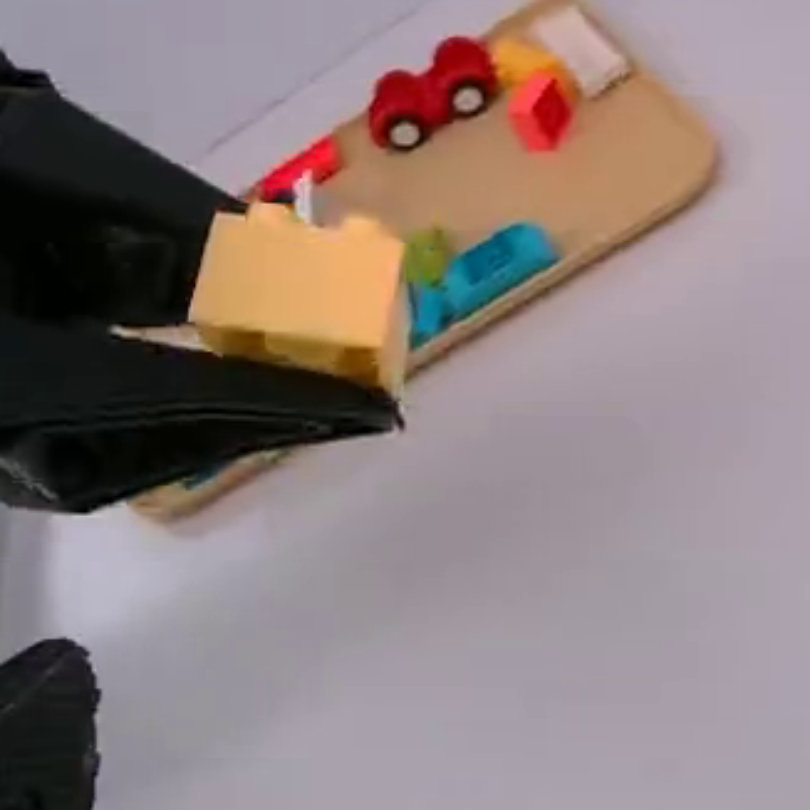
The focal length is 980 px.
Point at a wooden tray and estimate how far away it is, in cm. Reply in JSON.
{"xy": [637, 154], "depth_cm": 54.5}
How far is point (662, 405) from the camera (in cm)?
43.0
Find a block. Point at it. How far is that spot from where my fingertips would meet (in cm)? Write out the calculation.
Where the fingertips would meet: at (512, 689), depth ≈ 9.5 cm
Block: at (296, 296), depth ≈ 17.0 cm
Ahead = object depth − fingertip depth = 17.0 − 9.5 = 7.5 cm
Right of the fingertips ≈ -3.7 cm
Down from the fingertips ≈ -4.1 cm
Straight-line distance = √(ahead² + right² + down²) = √(7.5² + (-3.7)² + (-4.1)²) = 9.3 cm
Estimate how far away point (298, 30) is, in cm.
78.9
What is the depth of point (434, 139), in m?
0.66
